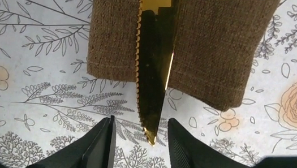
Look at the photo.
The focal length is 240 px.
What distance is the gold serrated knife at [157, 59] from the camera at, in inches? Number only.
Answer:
4.6
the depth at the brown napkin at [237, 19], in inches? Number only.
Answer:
4.0
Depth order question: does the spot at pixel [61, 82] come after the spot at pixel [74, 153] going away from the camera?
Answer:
yep
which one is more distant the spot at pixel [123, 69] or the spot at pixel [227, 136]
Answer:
spot at pixel [227, 136]
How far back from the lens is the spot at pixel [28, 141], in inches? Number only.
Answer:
6.5
